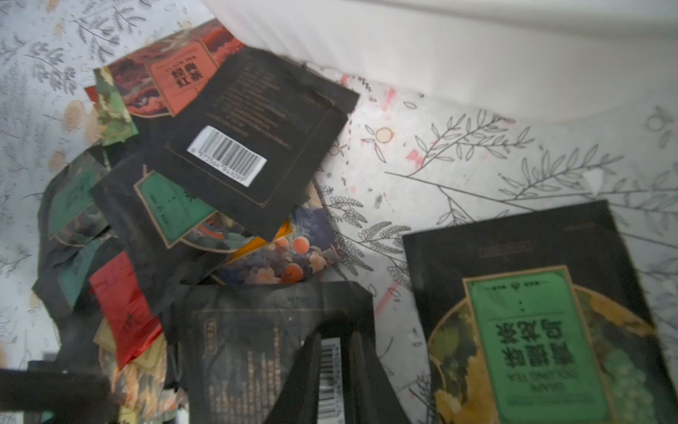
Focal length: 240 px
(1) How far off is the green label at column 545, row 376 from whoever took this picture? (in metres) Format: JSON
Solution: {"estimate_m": 0.087}
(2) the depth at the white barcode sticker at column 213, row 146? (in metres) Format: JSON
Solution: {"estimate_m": 0.116}
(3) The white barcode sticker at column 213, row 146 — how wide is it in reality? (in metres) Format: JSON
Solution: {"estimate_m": 0.016}
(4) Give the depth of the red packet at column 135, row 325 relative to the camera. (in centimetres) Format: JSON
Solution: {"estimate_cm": 12.7}
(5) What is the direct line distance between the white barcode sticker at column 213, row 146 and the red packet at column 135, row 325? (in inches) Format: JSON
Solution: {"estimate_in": 3.9}
